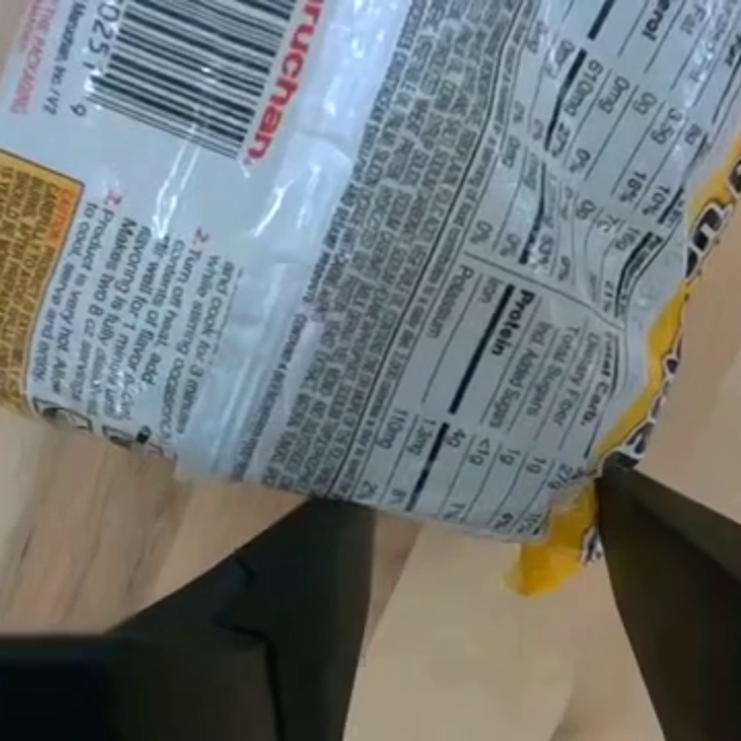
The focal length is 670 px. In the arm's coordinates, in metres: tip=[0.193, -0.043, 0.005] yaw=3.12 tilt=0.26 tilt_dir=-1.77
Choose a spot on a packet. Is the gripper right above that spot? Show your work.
Packet: pixel (552, 554)
Where the gripper would land: (497, 493)
Error right in the picture ≈ 0.008 m
Error up in the picture ≈ -0.010 m
Picture right, in the arm's axes = (cos(yaw), sin(yaw)) = (cos(3.12), sin(3.12)) = (-1.000, 0.022)
Picture up, in the arm's axes = (-sin(yaw), cos(yaw)) = (-0.022, -1.000)
Move = error right × picture right + error up × picture up = 0.008 × (-1.000, 0.022) + (-0.010) × (-0.022, -1.000) = (-0.008, 0.010) m
Target = tip + move = (0.193, -0.043) + (-0.008, 0.010) = (0.185, -0.033) m
Distance to move = √((-0.008)² + 0.010²) = 0.013 m
Lined up (within 0.02 m)? 0.013 < 0.02, so yes
